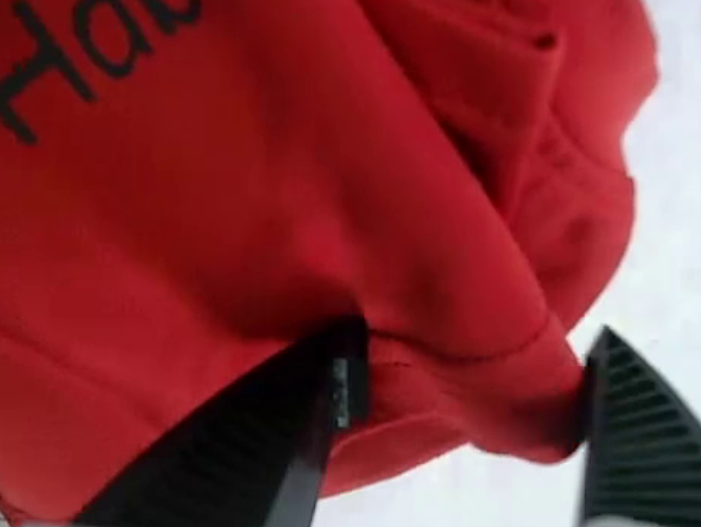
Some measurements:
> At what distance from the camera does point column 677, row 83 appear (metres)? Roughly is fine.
About 0.11 metres from the camera.
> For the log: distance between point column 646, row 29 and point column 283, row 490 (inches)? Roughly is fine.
About 3 inches.
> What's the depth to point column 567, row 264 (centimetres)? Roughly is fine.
That's 12 centimetres.
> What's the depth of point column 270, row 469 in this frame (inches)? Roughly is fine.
It's 4 inches away.
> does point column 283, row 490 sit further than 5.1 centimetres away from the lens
Yes.
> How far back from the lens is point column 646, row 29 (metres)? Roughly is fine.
Point column 646, row 29 sits about 0.11 metres away.
